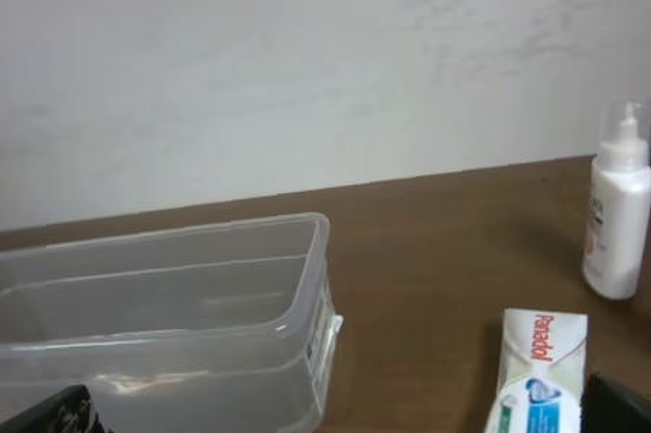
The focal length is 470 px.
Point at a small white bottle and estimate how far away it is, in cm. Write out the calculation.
Position in the image: (622, 173)
Endpoints: (611, 297), (630, 103)
Size in the image = √((630 − 611)² + (297 − 103)²) = 195 px
Real size ≈ 13.7 cm
Depth = focal length × real size ÷ size in the image = 470 × 13.7 ÷ 195 = 33.0 cm
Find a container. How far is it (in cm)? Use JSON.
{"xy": [181, 319], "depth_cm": 40.9}
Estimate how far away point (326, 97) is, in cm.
59.1
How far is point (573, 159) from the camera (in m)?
0.56
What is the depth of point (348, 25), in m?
0.55
